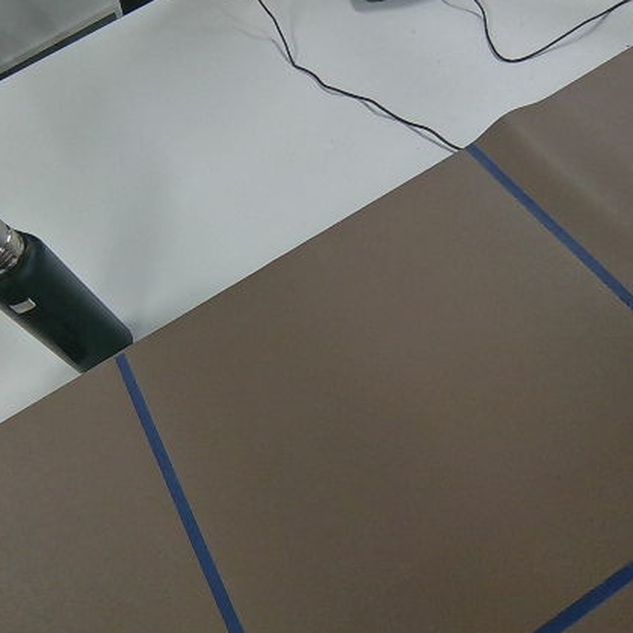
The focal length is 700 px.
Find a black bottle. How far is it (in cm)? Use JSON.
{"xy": [14, 271], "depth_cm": 61.3}
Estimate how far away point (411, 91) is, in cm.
92.7
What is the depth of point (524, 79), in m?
0.901
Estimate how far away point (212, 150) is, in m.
0.935
